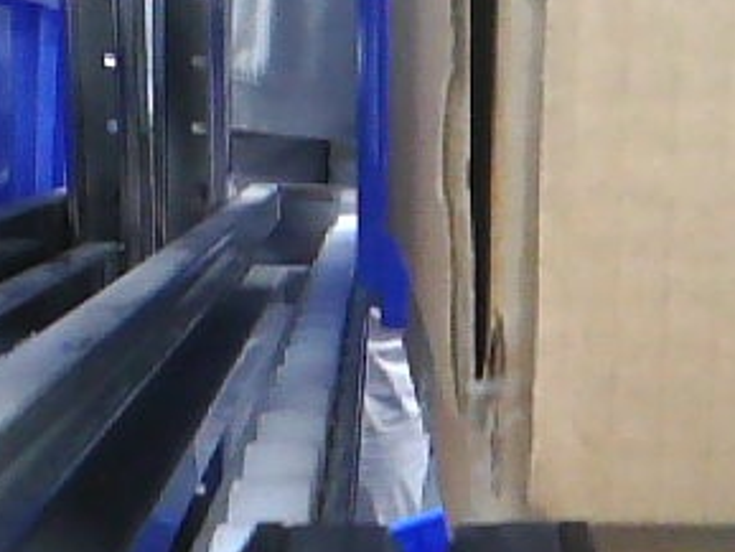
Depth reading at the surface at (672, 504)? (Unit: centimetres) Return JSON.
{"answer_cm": 21.9}

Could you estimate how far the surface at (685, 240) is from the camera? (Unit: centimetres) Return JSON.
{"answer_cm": 21.0}

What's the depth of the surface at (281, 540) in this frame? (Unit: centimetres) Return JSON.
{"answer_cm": 10.2}

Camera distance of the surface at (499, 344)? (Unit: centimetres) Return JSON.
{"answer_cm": 23.1}

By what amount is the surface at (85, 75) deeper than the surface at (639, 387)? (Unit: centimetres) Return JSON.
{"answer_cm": 64.9}

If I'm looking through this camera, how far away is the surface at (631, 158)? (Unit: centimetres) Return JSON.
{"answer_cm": 20.7}

